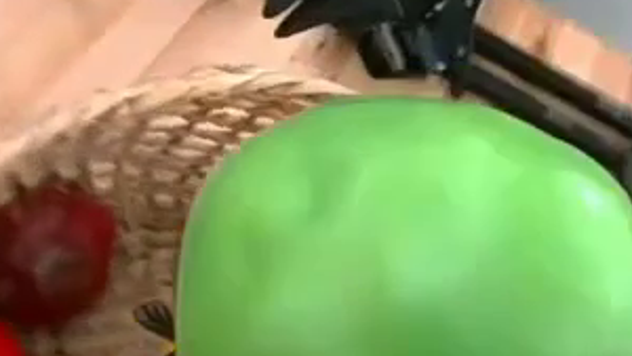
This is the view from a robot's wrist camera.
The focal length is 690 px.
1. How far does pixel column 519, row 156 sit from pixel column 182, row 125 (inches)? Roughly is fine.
~14 inches
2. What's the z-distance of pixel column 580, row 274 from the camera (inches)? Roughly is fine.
Roughly 3 inches.
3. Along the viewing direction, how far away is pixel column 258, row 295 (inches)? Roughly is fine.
Somewhere near 3 inches.
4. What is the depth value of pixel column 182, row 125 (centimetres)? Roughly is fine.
Around 41 centimetres.
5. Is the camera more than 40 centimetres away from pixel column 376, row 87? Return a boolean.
True
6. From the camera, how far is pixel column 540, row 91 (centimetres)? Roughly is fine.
I'd say 68 centimetres.
